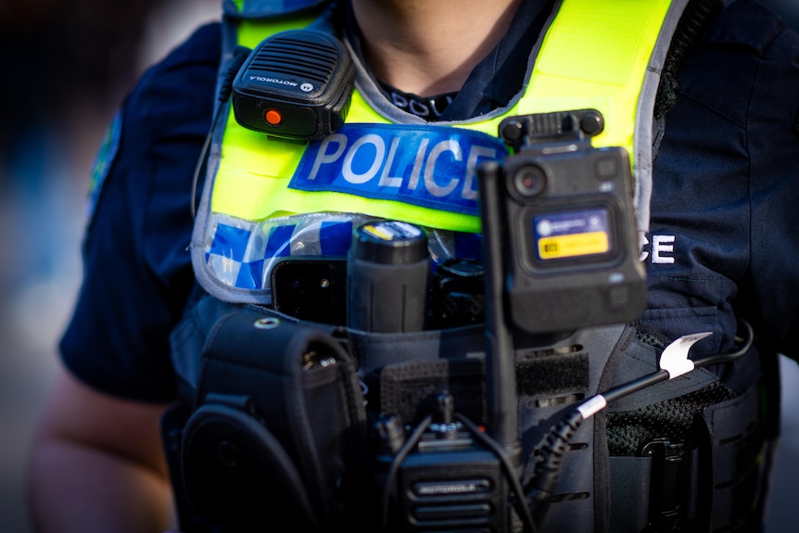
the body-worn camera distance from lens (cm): 64
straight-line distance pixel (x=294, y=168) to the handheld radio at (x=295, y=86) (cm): 5
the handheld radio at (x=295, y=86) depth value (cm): 76
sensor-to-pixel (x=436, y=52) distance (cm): 81
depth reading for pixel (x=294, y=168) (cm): 77
